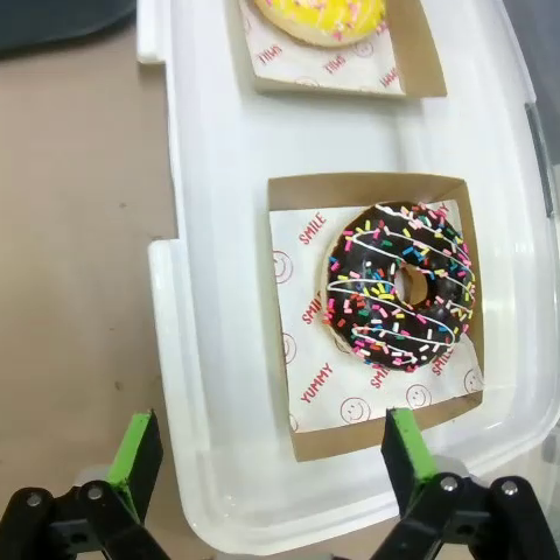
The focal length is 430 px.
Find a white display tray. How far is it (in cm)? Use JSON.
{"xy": [252, 501], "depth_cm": 20.4}
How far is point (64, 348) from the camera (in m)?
0.211
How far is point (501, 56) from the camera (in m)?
0.233
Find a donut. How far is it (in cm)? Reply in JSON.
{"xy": [396, 238], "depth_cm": 20.0}
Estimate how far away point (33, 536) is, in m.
0.075
